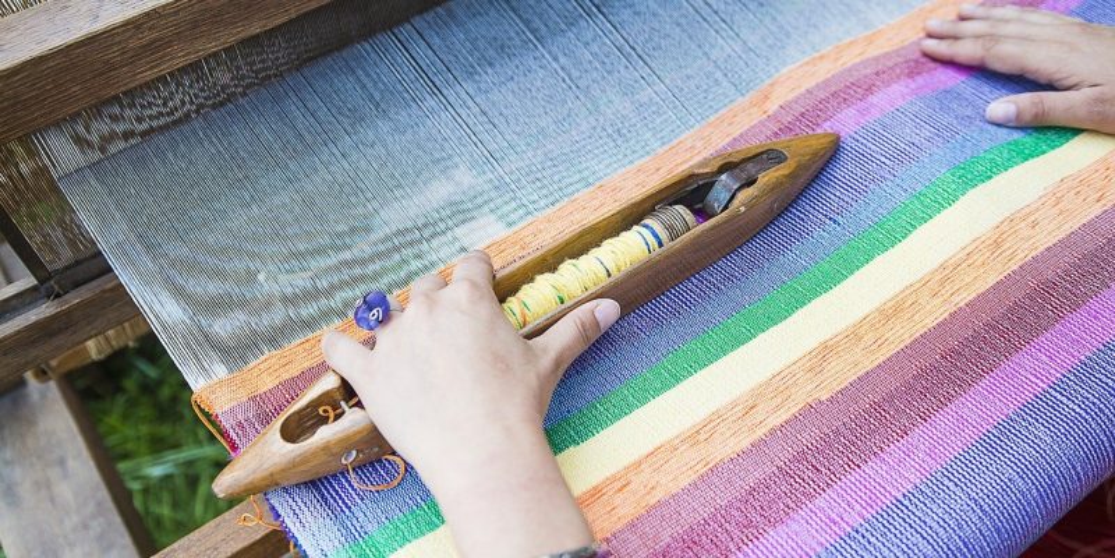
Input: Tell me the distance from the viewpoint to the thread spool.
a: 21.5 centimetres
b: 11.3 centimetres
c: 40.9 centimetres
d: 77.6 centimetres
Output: d
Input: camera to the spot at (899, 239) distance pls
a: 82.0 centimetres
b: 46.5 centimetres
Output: a
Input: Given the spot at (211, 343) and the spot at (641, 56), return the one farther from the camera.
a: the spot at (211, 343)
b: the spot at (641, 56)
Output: b
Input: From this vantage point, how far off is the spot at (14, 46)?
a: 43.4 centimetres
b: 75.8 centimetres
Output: b
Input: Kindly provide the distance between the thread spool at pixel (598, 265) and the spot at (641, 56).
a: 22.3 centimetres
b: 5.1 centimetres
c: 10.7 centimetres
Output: a
